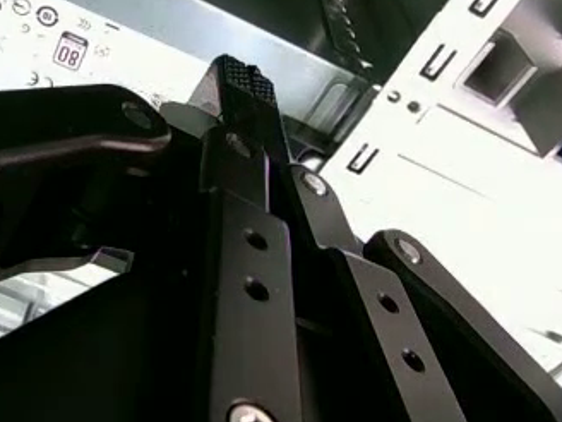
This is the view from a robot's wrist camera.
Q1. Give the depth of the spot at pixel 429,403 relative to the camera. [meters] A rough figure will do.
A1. approximately 0.08 meters

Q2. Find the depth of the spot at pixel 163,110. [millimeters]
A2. approximately 131 millimeters

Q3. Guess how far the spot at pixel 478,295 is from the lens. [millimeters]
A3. approximately 505 millimeters

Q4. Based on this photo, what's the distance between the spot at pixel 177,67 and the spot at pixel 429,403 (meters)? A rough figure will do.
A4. approximately 0.15 meters

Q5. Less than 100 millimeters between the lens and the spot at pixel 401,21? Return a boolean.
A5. false

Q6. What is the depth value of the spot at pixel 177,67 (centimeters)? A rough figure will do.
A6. approximately 21 centimeters

